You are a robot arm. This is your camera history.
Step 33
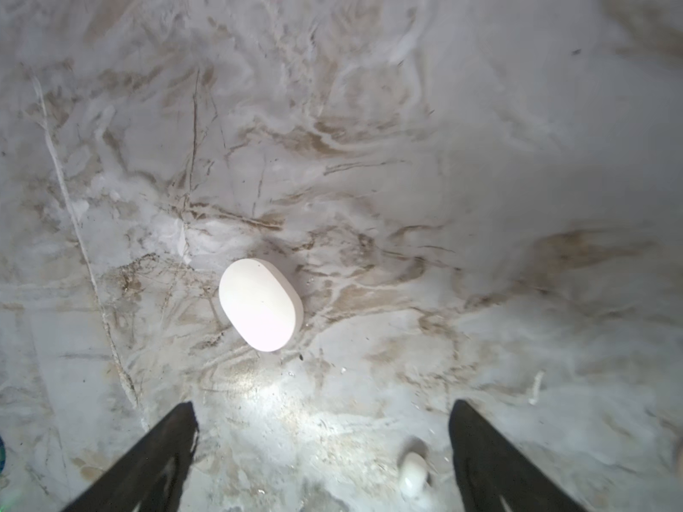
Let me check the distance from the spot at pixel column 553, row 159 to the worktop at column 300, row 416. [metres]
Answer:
0.217
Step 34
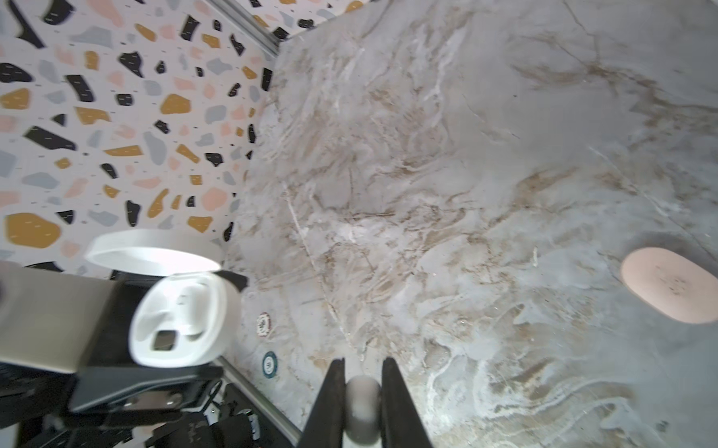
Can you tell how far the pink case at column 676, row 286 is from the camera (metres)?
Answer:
0.200
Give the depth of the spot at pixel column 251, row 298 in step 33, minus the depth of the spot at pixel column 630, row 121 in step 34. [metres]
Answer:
-0.075
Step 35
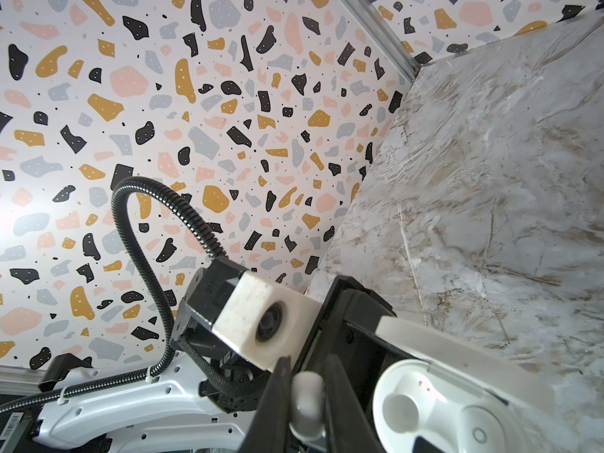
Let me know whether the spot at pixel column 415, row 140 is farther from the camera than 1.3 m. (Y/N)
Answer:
N
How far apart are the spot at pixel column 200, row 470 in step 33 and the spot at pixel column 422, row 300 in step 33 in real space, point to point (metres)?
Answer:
0.198
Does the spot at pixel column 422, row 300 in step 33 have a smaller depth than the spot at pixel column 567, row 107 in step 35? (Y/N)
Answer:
Y
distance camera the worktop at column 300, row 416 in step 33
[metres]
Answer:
0.194
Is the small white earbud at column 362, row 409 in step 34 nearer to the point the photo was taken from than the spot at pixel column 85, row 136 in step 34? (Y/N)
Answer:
Y
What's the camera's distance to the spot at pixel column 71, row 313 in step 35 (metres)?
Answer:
0.560
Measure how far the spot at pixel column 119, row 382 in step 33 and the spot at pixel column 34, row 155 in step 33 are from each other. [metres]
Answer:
0.214
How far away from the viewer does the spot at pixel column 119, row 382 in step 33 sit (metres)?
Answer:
0.220
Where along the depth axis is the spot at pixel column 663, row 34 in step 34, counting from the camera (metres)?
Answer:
0.249
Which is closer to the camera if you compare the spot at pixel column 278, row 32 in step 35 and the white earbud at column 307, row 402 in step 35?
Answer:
white earbud at column 307, row 402 in step 35
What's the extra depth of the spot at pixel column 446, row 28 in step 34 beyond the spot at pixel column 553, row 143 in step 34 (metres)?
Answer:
0.111
